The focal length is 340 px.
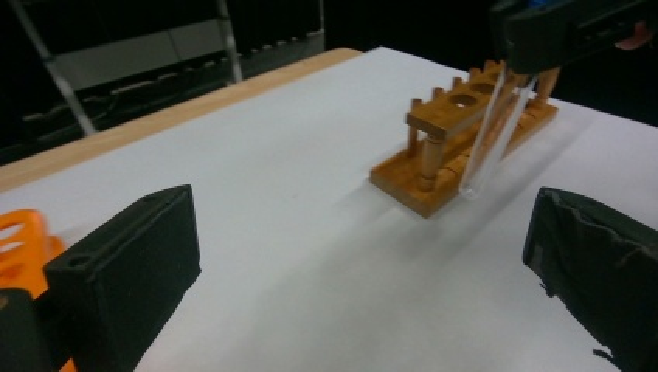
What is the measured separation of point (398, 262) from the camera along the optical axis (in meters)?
0.250

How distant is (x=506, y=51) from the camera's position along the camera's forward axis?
0.133 m

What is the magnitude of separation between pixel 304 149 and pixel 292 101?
117 mm

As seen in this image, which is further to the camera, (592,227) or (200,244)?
(200,244)

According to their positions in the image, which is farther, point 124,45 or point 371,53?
point 124,45

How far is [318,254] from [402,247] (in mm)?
65

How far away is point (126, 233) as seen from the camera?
65 mm

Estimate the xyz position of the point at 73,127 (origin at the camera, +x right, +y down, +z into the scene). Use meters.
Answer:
(-1.295, -0.300, 1.693)

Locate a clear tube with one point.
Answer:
[492, 140]

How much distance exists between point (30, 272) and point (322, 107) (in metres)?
0.331

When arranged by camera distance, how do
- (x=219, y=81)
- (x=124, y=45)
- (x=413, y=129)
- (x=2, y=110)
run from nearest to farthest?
(x=413, y=129)
(x=2, y=110)
(x=124, y=45)
(x=219, y=81)

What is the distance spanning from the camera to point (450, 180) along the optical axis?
11.64 inches

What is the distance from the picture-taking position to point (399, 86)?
478mm

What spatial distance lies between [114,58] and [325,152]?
1.553 m

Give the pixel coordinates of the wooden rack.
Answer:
(464, 146)

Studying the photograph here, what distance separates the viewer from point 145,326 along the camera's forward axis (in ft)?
0.222

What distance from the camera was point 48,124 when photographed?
1725 millimetres

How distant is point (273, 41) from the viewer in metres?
2.387

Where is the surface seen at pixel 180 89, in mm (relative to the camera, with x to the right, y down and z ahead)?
(-874, -576, 1974)
